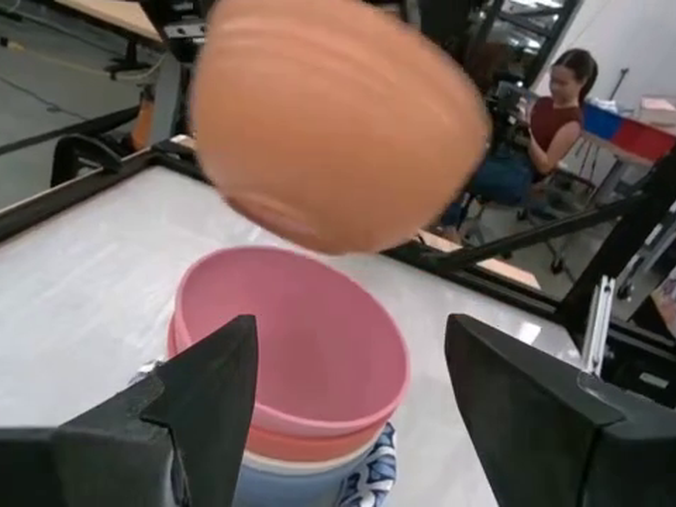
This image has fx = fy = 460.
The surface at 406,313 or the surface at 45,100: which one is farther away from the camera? The surface at 45,100.
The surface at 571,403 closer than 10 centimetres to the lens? Yep.
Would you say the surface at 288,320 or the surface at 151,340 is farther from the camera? The surface at 151,340.
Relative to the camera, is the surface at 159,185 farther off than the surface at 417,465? Yep.
